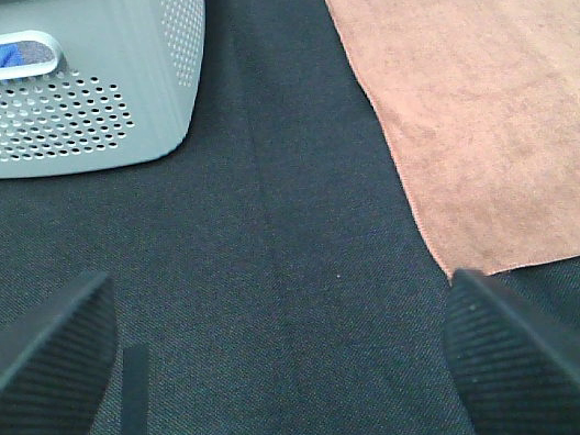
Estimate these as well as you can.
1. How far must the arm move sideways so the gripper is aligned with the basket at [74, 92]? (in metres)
0.149 to the left
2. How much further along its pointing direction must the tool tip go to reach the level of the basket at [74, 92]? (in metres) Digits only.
0.301
